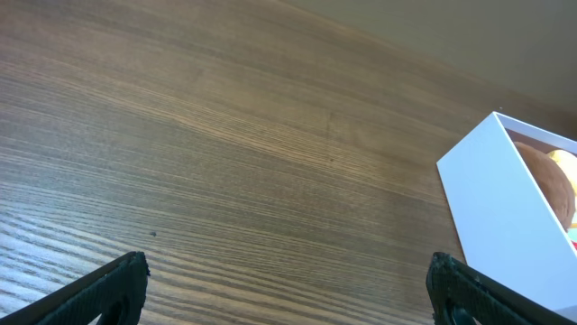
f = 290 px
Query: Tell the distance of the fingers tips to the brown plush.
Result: 30.3 cm
